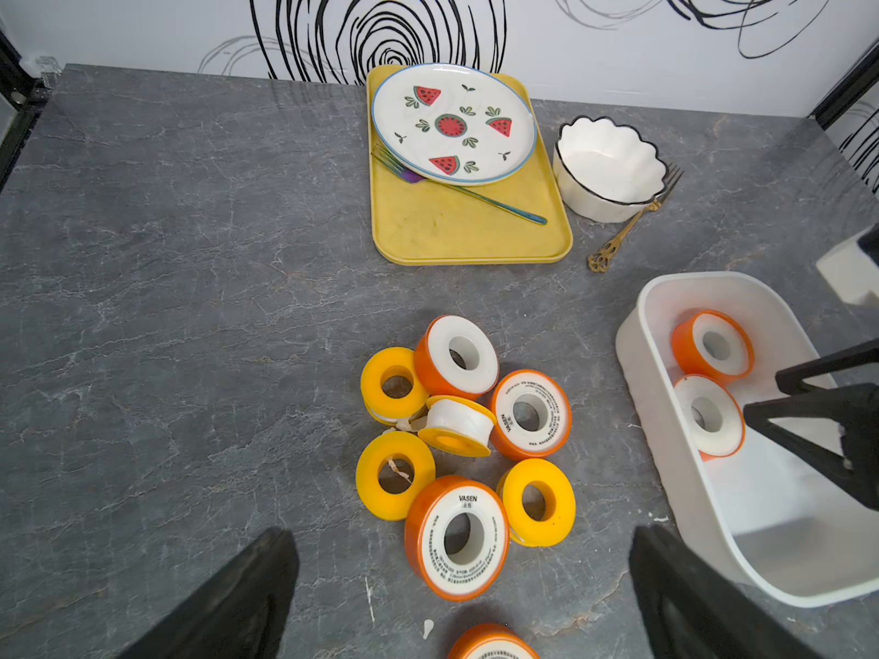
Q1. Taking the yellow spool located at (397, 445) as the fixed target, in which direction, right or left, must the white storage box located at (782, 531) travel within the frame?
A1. left

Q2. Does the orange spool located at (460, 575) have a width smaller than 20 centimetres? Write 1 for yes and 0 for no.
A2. 1

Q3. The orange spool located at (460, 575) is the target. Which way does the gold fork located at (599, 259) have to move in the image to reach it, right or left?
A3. left

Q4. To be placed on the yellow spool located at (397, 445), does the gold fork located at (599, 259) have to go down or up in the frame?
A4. down

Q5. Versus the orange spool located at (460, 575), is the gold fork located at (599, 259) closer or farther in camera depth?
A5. farther

